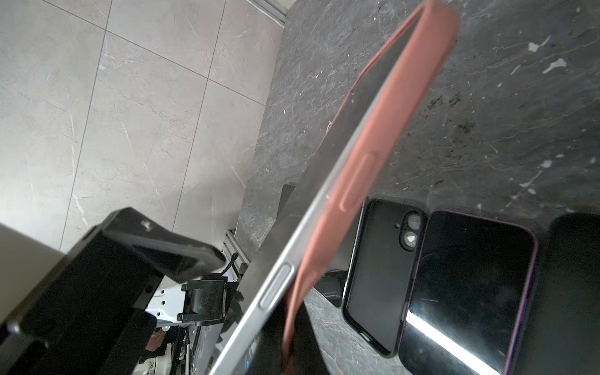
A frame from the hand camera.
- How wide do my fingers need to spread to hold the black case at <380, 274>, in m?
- 0.075 meters.
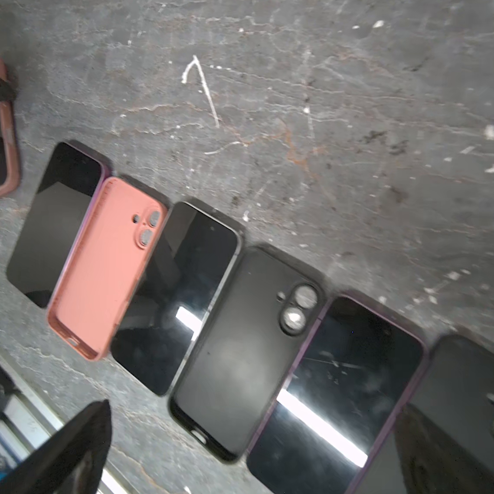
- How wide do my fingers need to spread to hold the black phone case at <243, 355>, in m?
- 0.074 meters.
